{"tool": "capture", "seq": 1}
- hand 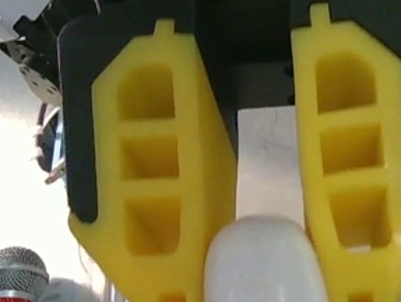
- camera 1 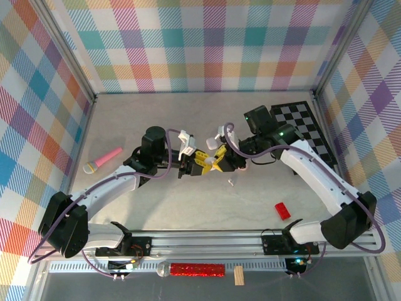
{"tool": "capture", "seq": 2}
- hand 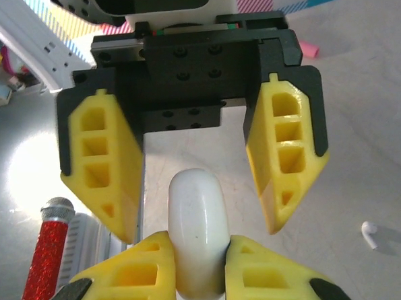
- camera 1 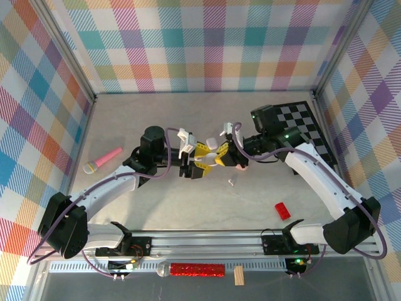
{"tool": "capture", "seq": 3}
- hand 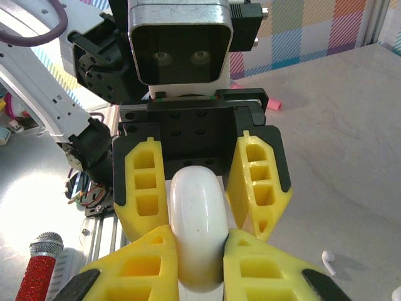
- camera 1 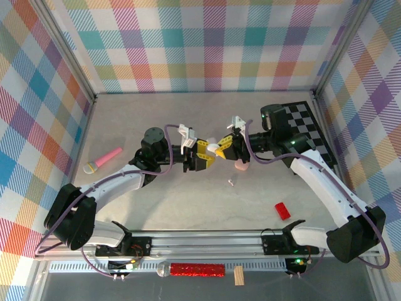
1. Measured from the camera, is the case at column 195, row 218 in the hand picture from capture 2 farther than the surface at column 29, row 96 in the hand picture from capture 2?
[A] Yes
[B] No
[B] No
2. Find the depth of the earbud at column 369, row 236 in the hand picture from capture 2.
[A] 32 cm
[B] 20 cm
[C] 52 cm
[A] 32 cm
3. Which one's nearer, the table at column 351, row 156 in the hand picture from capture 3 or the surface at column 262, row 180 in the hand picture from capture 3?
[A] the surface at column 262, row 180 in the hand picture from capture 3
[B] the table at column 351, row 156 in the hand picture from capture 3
[A] the surface at column 262, row 180 in the hand picture from capture 3
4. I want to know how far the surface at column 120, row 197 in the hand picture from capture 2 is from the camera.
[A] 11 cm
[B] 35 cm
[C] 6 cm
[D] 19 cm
[A] 11 cm
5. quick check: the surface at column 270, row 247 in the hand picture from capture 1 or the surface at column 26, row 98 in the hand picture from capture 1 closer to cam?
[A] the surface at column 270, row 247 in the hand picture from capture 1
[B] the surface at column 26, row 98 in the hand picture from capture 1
[A] the surface at column 270, row 247 in the hand picture from capture 1
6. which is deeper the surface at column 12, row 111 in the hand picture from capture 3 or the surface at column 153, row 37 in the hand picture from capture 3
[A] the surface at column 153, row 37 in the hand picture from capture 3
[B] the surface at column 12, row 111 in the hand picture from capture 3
[B] the surface at column 12, row 111 in the hand picture from capture 3
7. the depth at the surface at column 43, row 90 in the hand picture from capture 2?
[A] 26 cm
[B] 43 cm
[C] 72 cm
[C] 72 cm
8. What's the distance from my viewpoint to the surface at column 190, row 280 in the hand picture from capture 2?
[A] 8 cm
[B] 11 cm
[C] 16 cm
[A] 8 cm
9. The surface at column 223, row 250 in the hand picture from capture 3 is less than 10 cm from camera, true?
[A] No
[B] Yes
[B] Yes
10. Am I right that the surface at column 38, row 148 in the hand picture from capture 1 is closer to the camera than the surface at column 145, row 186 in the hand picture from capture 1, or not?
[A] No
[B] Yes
[A] No
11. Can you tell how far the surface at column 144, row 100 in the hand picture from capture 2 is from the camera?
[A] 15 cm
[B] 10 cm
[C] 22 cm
[A] 15 cm
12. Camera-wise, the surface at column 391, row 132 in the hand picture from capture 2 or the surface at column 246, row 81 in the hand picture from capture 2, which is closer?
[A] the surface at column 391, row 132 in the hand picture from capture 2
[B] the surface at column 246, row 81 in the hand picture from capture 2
[B] the surface at column 246, row 81 in the hand picture from capture 2
